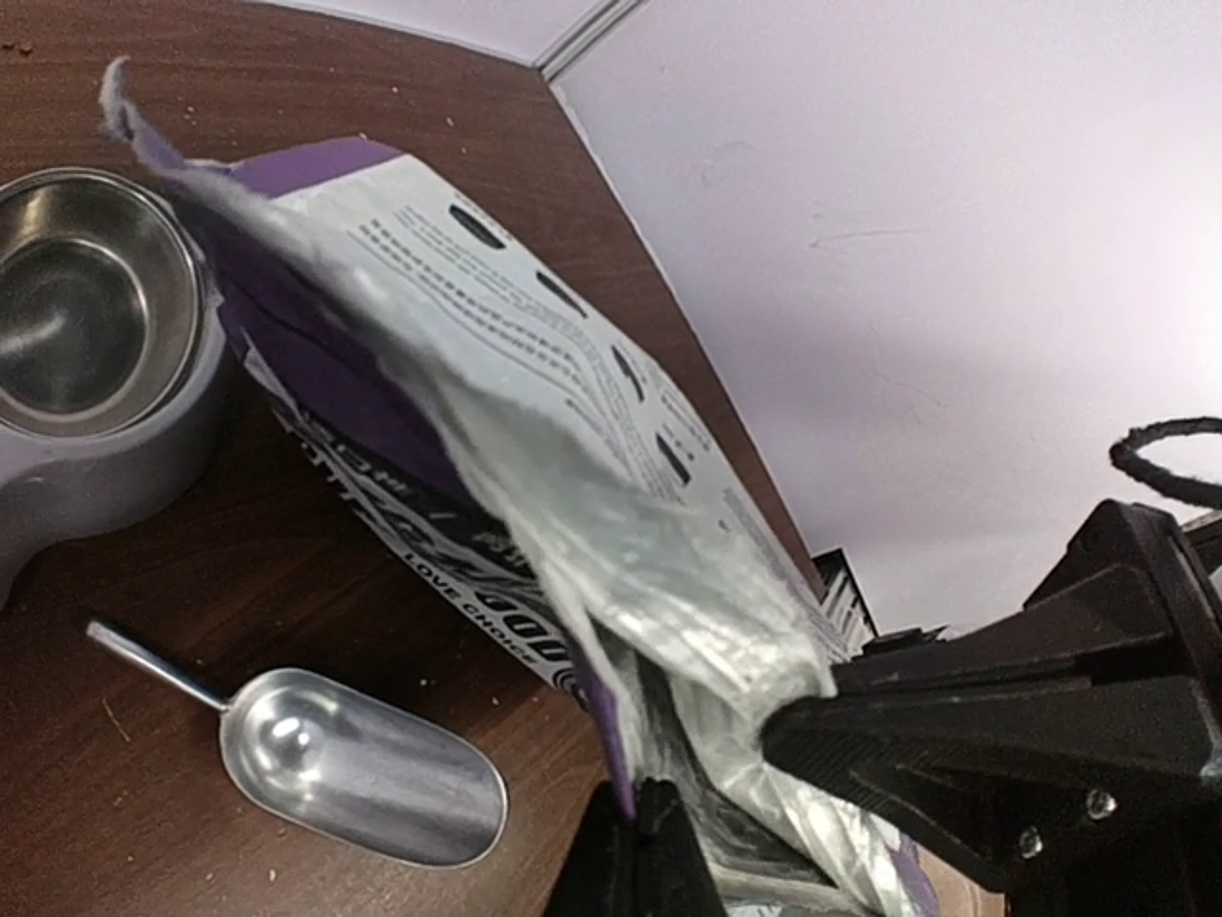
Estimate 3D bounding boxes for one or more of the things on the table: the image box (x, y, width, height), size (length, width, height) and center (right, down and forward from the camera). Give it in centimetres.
1. metal scoop: [86, 621, 422, 246], [16.8, 5.4, 6.5], [-12.4, 10.4, 20.4] cm

